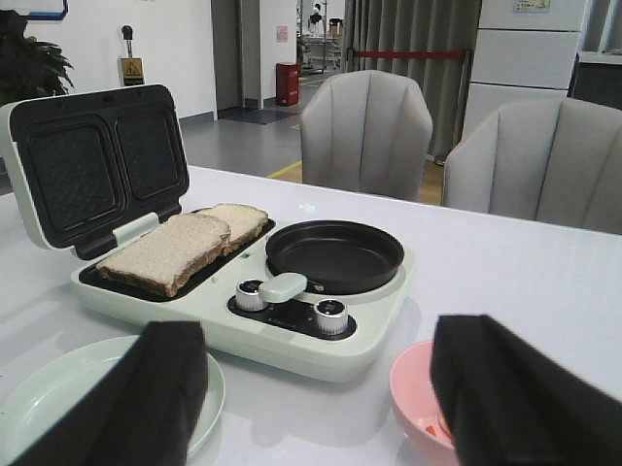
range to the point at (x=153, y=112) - 66.7 centimetres.
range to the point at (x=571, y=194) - 119.8 centimetres.
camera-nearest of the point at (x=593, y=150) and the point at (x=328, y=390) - The point at (x=328, y=390).
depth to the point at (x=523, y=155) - 125.3 centimetres.
